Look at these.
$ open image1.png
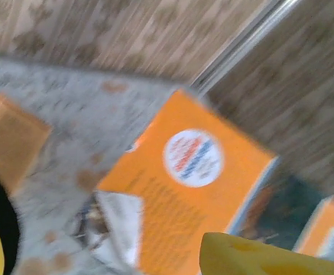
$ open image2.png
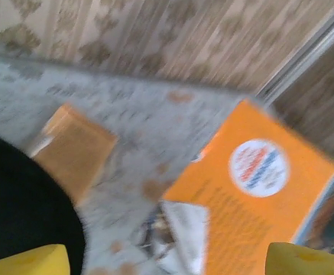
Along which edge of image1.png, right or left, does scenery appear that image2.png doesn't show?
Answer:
Right
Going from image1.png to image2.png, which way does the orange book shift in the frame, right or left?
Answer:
Right
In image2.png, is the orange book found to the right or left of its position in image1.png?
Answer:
Right
